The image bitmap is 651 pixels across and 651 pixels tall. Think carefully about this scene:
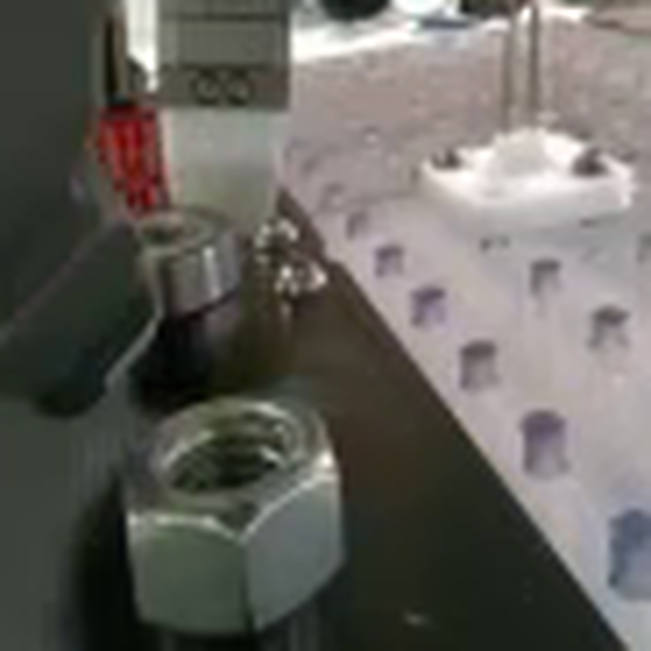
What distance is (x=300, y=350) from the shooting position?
15.5cm

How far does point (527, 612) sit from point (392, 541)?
0.02m

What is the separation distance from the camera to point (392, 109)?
330mm

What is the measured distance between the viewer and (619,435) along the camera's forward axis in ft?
0.45

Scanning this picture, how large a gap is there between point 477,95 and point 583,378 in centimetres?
19.2

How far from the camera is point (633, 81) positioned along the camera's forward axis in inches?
12.67

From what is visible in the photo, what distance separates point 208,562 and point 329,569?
0.01 metres

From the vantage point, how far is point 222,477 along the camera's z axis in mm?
96

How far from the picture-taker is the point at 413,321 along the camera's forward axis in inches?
7.00

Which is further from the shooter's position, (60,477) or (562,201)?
(562,201)

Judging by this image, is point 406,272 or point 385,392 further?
point 406,272

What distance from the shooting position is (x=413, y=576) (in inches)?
4.14

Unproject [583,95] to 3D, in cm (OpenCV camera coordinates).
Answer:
(8.5, -5.7, 31.2)

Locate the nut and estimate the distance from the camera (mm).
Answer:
[237, 541], 82 mm

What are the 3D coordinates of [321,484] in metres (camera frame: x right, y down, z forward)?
(0.000, 0.010, 0.087)

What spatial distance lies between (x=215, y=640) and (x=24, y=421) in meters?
0.07

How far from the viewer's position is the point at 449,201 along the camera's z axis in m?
0.22

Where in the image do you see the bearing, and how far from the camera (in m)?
(194,258), 0.146 m
